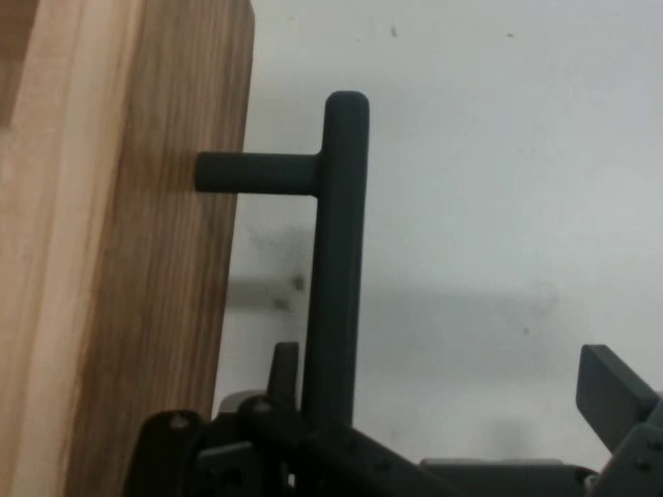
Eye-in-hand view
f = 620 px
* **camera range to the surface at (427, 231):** 0.265m
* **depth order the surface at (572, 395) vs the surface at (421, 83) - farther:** the surface at (421, 83)
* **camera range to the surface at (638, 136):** 0.266m
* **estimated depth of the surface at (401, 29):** 0.293m
